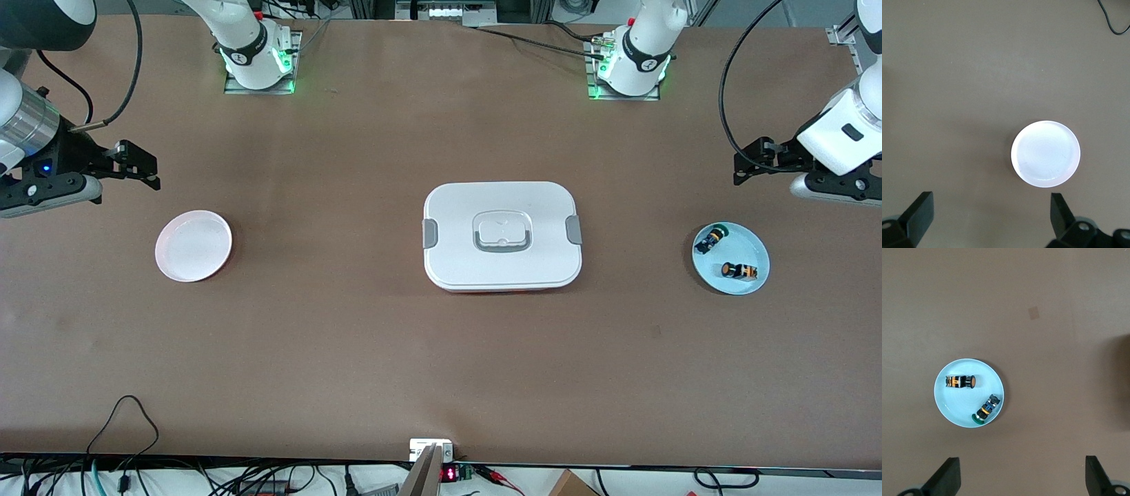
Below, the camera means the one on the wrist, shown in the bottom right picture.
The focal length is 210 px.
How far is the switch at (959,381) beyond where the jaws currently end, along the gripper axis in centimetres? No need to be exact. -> 36 centimetres
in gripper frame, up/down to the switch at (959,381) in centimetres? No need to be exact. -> Up 3 centimetres
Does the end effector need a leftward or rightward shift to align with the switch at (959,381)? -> Left
